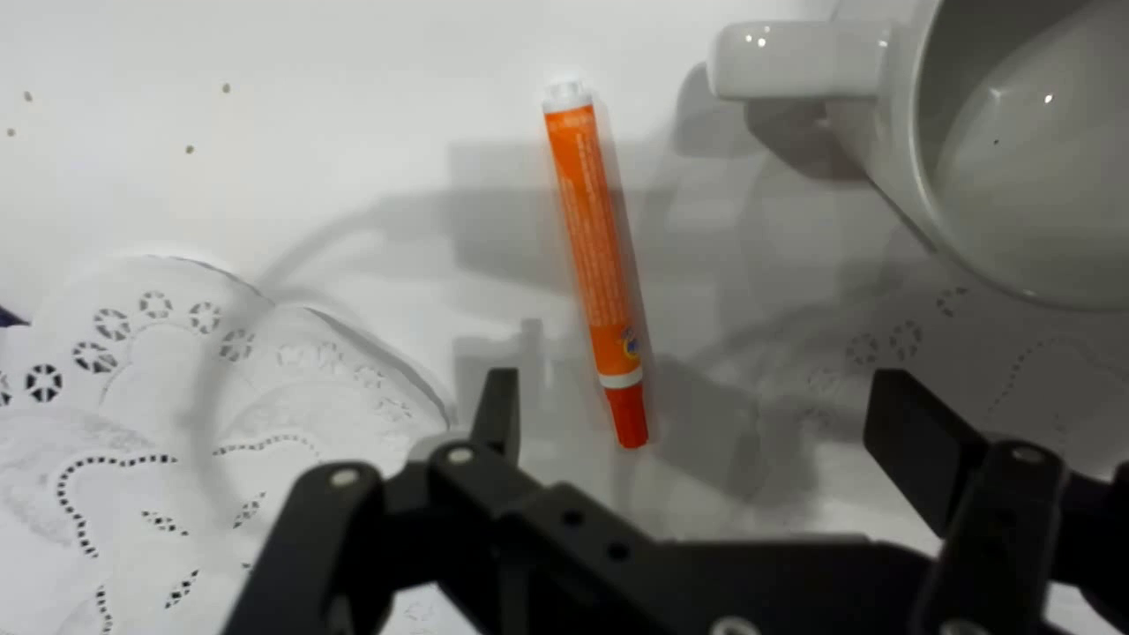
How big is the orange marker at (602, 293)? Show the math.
Real size ≈ 13.5 cm
Edges: (563, 83), (632, 447)
Apparent size = √((632 − 563)² + (447 − 83)²) = 370 px
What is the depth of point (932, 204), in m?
0.130
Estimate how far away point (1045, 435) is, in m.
0.250
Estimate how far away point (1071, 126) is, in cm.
19.0
